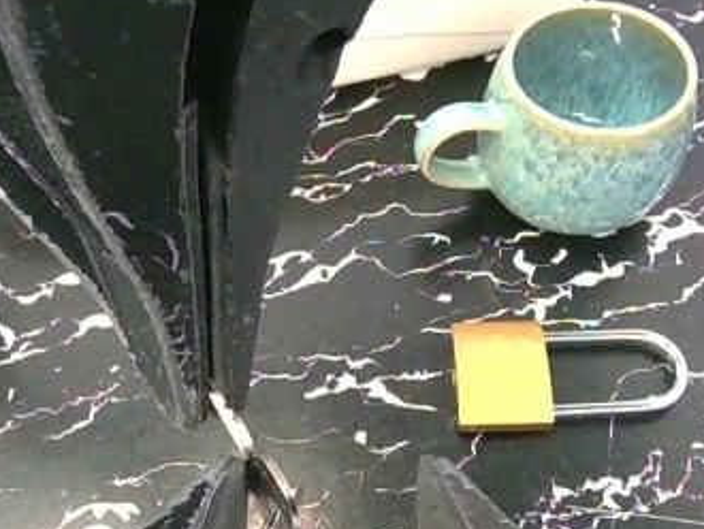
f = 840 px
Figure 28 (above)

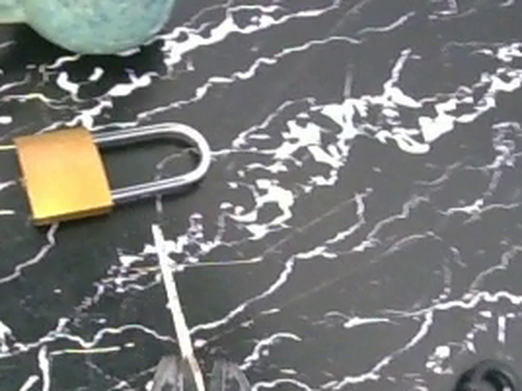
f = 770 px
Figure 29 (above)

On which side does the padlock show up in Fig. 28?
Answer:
right
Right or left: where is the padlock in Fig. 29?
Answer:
left
